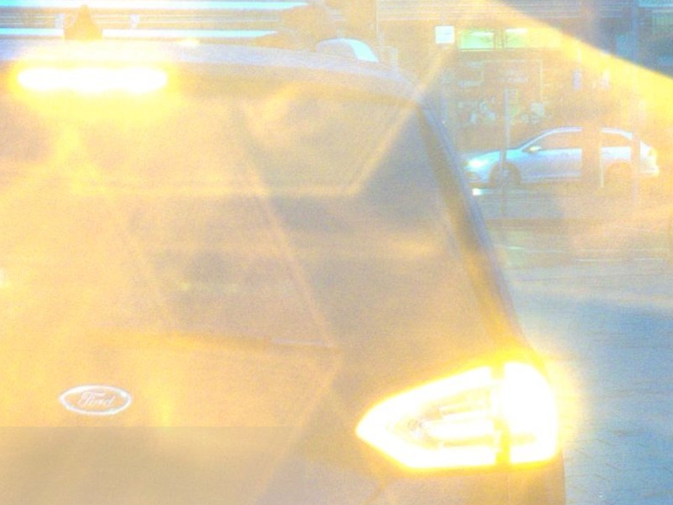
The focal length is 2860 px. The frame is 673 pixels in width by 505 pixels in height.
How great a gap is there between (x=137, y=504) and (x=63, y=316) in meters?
0.33

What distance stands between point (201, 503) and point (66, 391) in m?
0.29

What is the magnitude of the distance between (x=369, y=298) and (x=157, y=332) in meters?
0.36

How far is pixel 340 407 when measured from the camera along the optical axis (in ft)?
15.5

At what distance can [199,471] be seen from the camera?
4.71m

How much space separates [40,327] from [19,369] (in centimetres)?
8

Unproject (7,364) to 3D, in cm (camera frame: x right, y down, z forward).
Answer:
(-54, 18, 469)

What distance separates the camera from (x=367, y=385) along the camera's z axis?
4.72 m

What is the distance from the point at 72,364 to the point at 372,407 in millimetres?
500

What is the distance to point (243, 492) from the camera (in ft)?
15.6

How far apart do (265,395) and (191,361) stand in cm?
14

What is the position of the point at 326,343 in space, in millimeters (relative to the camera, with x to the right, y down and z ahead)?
(-17, 150, 4765)

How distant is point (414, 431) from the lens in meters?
4.80

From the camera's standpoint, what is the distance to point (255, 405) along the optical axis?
4744mm

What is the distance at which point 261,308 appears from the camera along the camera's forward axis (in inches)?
186

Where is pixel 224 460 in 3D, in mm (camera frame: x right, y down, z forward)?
(-183, 338, 4685)

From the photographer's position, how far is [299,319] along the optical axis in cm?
474

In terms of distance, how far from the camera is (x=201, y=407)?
4.70 metres
